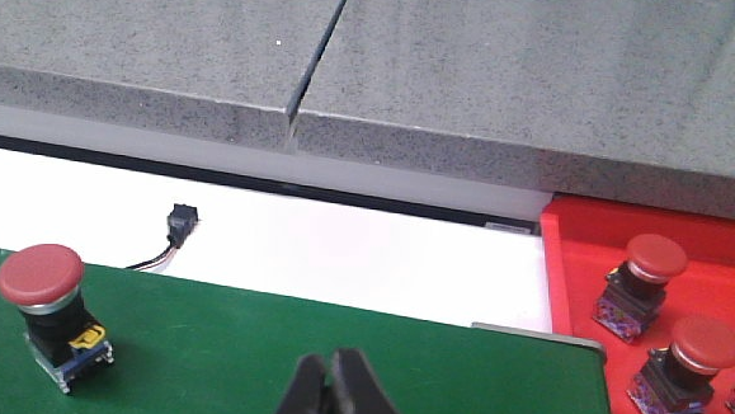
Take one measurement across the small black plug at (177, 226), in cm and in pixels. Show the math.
True size ≈ 3.5 cm
Edges: (170, 242), (189, 206)
Size in pixels = √((189 − 170)² + (242 − 206)²) = 41 px
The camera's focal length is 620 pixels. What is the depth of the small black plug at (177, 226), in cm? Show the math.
Depth = focal length × true size ÷ size in pixels = 620 × 3.5 ÷ 41 = 52.9 cm
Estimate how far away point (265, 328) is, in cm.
36.4
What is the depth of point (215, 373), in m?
0.34
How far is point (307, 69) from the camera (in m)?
0.54
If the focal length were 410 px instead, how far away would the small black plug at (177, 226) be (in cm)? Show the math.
Depth = focal length × true size ÷ size in pixels = 410 × 3.5 ÷ 41 = 35.0 cm
